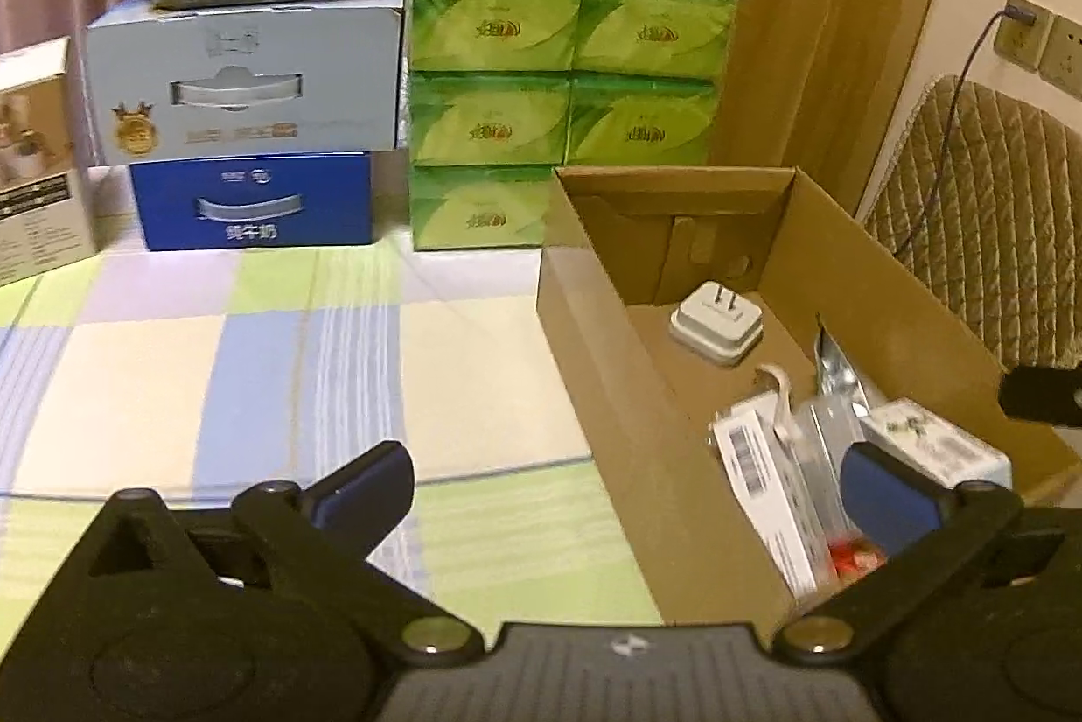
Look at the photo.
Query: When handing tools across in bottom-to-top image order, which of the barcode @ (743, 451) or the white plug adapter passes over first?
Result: the barcode
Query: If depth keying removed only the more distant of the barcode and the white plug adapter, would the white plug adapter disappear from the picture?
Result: yes
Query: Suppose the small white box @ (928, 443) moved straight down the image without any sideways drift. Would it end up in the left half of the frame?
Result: no
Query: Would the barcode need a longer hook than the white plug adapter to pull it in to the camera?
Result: no
